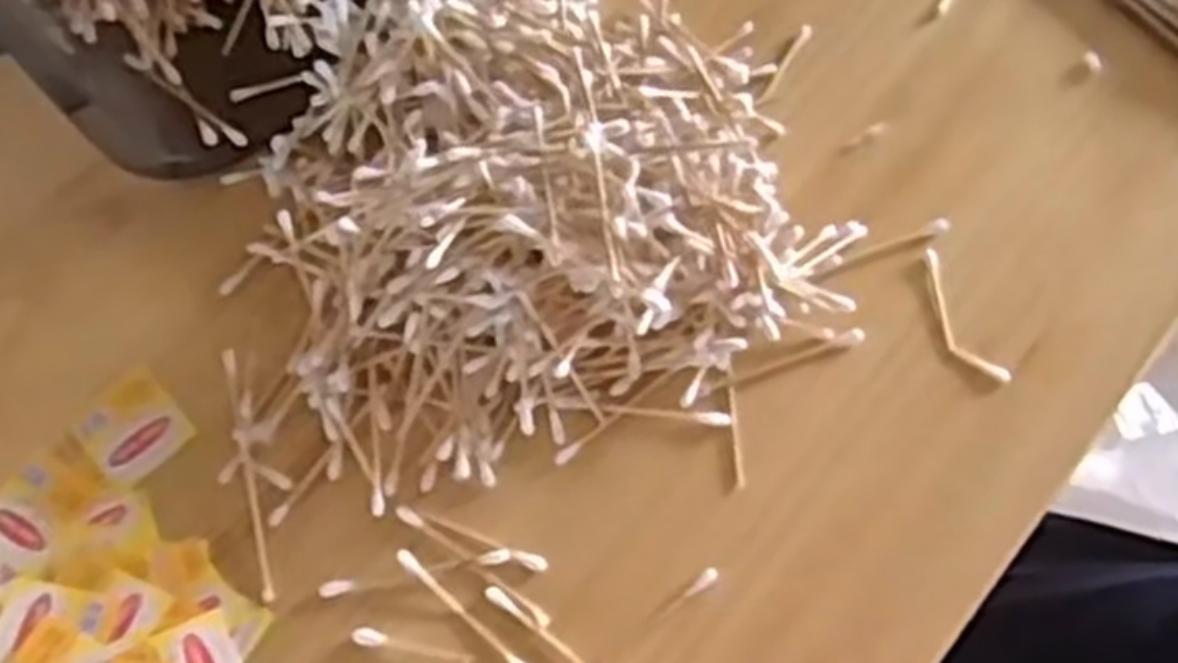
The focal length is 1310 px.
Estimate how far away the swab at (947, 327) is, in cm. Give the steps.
Opposite edges: (917, 249), (999, 388)
Physical span ≈ 6.8 cm
Span in the image = √((999 − 917)² + (388 − 249)²) = 161 px
Depth = focal length × physical span / span in the image = 1310 × 6.8 / 161 = 55.3 cm
